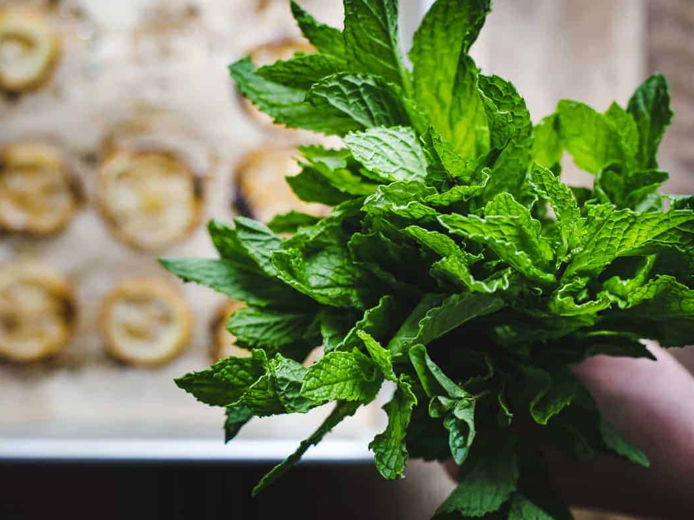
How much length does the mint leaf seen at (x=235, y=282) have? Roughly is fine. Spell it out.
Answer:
two inches
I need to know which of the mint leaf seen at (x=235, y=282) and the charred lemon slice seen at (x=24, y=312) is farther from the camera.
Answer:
the charred lemon slice
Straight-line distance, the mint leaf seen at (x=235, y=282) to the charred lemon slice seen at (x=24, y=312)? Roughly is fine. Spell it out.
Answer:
eleven inches
